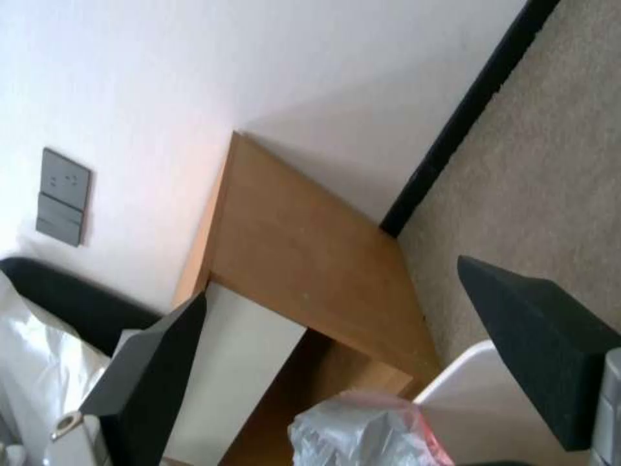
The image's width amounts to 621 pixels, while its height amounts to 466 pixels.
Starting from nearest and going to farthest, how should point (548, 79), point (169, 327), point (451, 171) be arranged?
point (169, 327) < point (548, 79) < point (451, 171)

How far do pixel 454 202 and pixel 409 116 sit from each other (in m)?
0.163

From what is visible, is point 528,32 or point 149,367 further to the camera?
point 528,32

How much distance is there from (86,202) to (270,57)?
0.484m

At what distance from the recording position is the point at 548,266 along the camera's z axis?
1.537 ft

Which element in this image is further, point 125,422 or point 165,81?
point 165,81

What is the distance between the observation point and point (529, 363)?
0.092m

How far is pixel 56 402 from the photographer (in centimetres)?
67.1

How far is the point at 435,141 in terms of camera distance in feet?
2.237

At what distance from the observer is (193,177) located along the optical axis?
0.686m

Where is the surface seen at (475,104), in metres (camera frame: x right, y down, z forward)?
(0.337, -0.199, 0.643)

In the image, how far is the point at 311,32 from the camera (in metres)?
0.568

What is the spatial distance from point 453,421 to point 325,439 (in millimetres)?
116

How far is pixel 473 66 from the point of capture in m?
0.612

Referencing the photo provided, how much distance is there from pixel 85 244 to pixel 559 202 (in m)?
0.959

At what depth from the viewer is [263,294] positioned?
42.5 centimetres

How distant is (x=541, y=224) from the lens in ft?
1.623

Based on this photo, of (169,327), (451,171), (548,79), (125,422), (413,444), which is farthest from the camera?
(451,171)

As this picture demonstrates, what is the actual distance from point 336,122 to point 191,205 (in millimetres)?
354

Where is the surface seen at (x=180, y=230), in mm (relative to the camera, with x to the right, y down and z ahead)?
(-312, -6, 747)

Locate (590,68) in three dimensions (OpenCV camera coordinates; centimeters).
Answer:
(43.7, -19.4, 48.9)

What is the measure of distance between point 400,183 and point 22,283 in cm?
90.3

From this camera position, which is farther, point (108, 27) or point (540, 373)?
point (108, 27)
